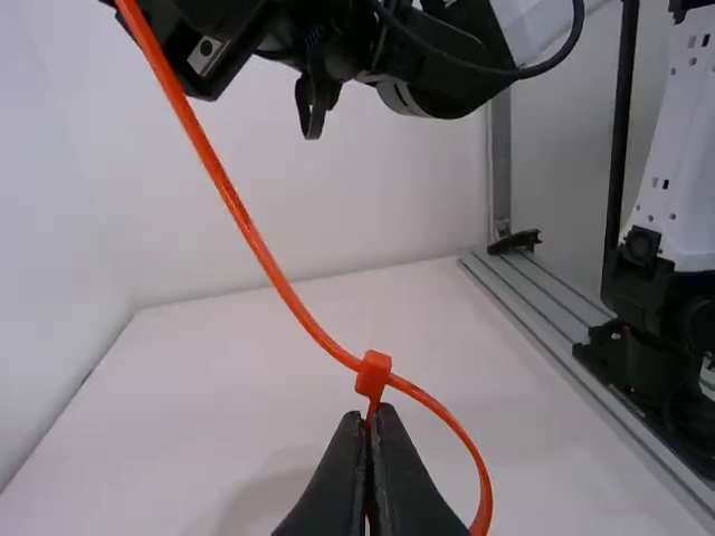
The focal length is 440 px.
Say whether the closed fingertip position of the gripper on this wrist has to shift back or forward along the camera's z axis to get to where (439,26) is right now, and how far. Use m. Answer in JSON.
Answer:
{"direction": "forward", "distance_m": 0.134}

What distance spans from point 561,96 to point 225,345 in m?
0.751

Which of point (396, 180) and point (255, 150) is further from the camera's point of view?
point (396, 180)

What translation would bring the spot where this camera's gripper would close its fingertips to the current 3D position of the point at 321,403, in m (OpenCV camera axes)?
(-0.058, 0.131, 0.455)

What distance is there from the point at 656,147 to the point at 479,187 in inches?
22.00

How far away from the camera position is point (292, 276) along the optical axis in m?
0.929

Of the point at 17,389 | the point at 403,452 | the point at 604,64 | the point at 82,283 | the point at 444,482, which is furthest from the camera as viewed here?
the point at 604,64

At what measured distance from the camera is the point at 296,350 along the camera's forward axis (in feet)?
2.223

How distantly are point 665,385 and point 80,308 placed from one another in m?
0.821

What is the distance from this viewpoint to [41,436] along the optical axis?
56.9 centimetres

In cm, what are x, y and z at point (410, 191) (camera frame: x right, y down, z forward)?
(8.9, -16.6, 89.6)

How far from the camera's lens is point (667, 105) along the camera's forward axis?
0.345 m

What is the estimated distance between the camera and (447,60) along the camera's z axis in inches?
9.10

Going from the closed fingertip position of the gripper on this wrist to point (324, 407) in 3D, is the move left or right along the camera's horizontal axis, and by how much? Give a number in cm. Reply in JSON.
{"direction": "left", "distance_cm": 5.4}

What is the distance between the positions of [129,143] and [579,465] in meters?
0.847

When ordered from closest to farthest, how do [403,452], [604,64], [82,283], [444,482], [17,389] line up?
[403,452]
[444,482]
[17,389]
[82,283]
[604,64]

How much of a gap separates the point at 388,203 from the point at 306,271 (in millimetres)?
224

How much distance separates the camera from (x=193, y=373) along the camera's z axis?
65.1 centimetres

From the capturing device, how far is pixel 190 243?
2.862 ft

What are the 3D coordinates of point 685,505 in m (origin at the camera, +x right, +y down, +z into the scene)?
(0.267, 0.196, 0.363)

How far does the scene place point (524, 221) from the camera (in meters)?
0.891

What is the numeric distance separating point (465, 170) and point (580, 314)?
0.406 m

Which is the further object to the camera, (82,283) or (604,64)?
(604,64)

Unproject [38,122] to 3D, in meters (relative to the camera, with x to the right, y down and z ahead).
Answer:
(-0.532, -0.243, 0.699)

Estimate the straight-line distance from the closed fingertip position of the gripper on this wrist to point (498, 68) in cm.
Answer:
23.0

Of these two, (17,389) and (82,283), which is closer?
(17,389)

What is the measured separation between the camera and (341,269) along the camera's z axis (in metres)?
0.938
